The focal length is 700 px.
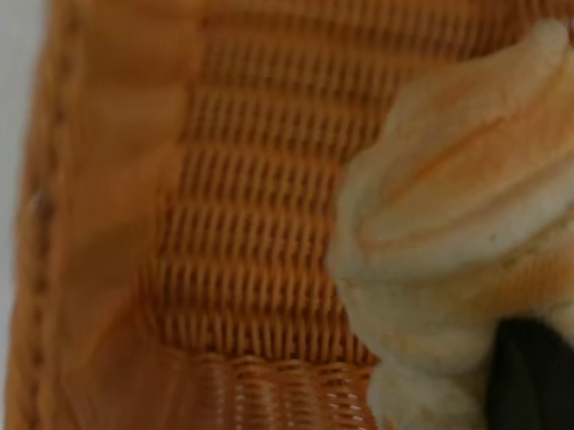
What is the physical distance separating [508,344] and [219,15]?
0.191m

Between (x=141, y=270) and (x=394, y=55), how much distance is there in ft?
0.433

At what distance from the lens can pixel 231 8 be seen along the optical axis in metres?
0.269

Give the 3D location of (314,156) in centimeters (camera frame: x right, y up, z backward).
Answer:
(1.1, 2.4, -28.1)

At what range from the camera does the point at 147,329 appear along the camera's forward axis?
0.285 m

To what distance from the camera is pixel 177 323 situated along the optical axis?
0.289 m

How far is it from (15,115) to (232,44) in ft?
0.329

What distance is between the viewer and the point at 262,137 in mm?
278

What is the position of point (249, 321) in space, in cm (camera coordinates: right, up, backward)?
(-1.5, -4.5, -29.1)

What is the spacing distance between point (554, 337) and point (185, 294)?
0.192m

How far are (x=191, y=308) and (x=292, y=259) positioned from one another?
0.046 metres

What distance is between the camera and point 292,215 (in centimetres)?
28.3

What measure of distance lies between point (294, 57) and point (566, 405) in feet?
0.660

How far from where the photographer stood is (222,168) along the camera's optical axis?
10.99 inches

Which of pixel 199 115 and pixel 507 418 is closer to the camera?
pixel 507 418

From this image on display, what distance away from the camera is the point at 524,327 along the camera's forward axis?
12.0 cm

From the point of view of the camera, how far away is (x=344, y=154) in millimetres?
281

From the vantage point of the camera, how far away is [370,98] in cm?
27.8

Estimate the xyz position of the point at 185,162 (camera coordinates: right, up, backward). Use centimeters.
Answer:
(-4.1, 2.1, -27.8)

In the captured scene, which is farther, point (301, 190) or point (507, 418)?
point (301, 190)
